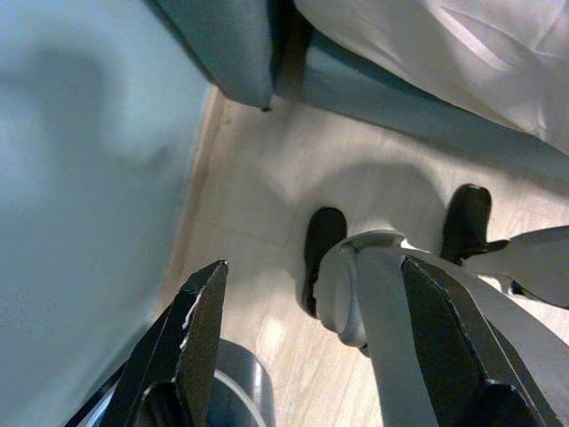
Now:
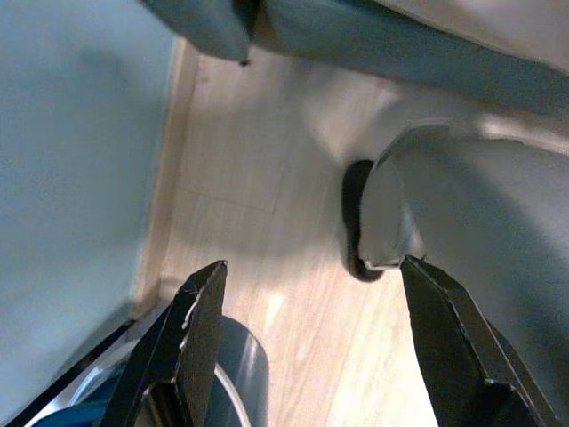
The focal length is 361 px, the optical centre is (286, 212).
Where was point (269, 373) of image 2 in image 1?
[274, 399]
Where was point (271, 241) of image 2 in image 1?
[281, 272]
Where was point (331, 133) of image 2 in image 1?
[341, 176]
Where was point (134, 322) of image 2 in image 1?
hidden
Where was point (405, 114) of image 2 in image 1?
[408, 162]
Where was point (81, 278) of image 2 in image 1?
[114, 304]
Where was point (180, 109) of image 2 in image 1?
[205, 148]
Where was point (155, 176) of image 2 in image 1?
[179, 209]
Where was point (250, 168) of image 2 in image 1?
[265, 204]
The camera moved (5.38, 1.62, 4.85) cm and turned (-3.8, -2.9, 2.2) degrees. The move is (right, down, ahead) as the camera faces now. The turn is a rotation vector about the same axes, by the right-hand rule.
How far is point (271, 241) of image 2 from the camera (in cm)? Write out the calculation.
Match in image 1: (281, 272)
Lens distortion: small
Corrected for the turn = (281, 272) rotated by (3.8, 2.9, -2.2) degrees = (301, 247)
Parallax in x = 301 - 271 = 30 px
Pixels from centre = 301 - 286 = 15 px
Depth = (focal length * move right - pixels from centre * move ahead) / parallax = (361 * 5.38 - 15 * 4.85) / 30 = (1942.18 - 72.75) / 30 = 1869.43 / 30 = 62.3 cm
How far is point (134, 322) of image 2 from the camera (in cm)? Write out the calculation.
Match in image 1: hidden, so can't triangulate
Depth ~ 59.6 cm
